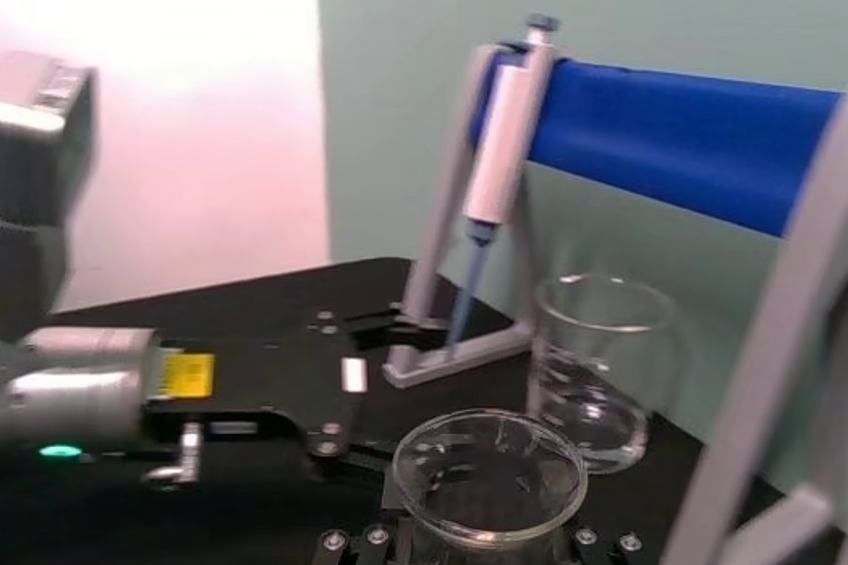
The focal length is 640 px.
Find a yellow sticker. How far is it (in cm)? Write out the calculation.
Location: (186, 373)
Edge pixels: (164, 375), (212, 375)
Apparent span = 212 - 164 = 48 px
Real span ~ 2.1 cm
Depth = focal length * real span / apparent span = 640 * 2.1 / 48 = 28.0 cm
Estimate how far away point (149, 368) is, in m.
0.283
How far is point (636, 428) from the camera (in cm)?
44.6
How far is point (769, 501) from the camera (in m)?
0.424
